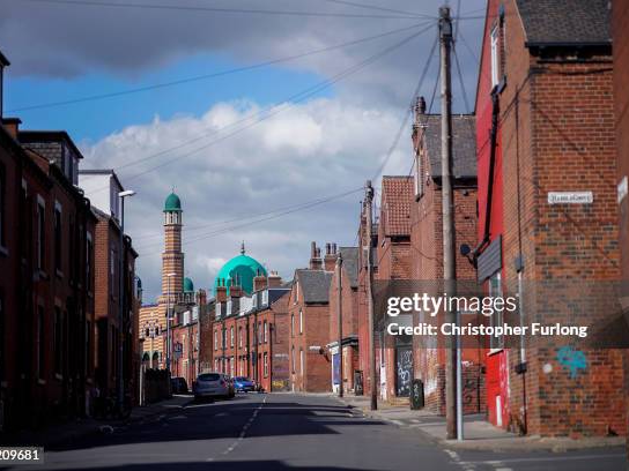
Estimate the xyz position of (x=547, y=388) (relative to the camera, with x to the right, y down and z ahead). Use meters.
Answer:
(4.54, 2.98, 22.27)

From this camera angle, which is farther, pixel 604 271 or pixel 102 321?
pixel 102 321

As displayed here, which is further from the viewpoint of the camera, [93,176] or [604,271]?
[93,176]

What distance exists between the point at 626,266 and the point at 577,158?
7022 mm

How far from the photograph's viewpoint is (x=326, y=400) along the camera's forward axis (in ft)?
201

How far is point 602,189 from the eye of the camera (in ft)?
73.8

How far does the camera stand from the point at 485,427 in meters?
27.9

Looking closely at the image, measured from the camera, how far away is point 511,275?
82.8 feet

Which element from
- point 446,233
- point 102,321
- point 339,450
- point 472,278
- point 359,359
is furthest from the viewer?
point 359,359

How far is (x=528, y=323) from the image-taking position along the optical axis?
23.0 metres

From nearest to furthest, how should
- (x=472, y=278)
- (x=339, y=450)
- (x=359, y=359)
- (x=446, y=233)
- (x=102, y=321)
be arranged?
(x=339, y=450) < (x=446, y=233) < (x=472, y=278) < (x=102, y=321) < (x=359, y=359)

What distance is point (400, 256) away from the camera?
5255 cm

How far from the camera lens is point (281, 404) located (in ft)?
168

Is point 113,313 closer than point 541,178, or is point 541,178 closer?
point 541,178

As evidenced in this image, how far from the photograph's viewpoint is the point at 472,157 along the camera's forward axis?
37.4 m

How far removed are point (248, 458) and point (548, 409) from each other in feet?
20.9

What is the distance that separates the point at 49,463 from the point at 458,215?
69.7 feet

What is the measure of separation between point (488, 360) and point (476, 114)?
6646mm

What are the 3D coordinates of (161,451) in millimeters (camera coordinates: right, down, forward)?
(-2867, 4057, 21379)

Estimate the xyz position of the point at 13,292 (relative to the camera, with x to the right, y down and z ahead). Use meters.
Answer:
(-8.01, 1.52, 30.37)

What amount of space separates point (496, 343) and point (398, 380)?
24.7 m

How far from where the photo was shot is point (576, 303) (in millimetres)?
22302

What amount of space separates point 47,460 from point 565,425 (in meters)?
9.75
